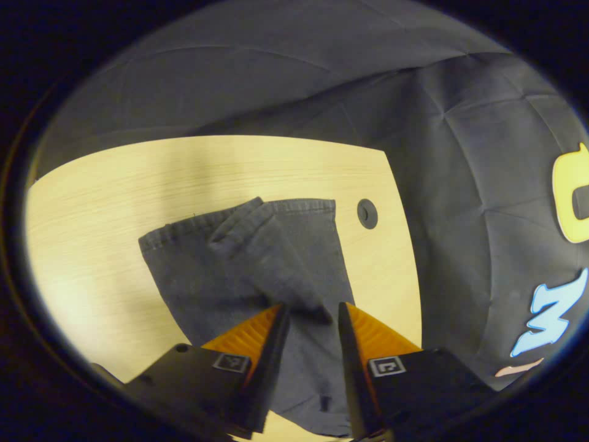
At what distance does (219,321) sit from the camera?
0.489 feet

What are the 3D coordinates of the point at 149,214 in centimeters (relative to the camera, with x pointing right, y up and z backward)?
(-14.5, 0.8, -15.7)

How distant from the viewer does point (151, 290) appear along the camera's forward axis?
0.466 ft

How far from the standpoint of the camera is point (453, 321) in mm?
336

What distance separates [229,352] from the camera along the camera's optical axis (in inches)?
2.68

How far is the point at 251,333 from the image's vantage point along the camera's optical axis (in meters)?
0.088

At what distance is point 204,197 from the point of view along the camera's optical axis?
0.189m

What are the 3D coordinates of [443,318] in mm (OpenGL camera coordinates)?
(409, -310, -363)

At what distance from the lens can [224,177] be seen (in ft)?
0.669

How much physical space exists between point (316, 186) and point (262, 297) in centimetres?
17.2

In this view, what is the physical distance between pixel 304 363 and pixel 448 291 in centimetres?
43.1

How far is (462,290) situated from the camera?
32.4 cm

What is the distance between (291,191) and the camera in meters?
0.240

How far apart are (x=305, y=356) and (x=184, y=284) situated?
162mm

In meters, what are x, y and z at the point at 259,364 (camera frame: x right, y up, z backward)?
(-0.017, -0.067, -0.060)

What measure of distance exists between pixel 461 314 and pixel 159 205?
2.174 ft

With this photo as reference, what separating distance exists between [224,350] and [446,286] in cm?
53.0

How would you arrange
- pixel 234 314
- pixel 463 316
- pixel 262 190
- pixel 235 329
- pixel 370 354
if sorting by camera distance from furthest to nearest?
pixel 463 316 > pixel 262 190 > pixel 234 314 > pixel 235 329 > pixel 370 354

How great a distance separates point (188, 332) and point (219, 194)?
0.526ft

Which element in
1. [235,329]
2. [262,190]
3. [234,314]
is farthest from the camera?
[262,190]

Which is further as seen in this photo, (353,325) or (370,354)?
(353,325)

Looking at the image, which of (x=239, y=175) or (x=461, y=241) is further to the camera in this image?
(x=461, y=241)

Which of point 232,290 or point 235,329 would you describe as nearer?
point 235,329
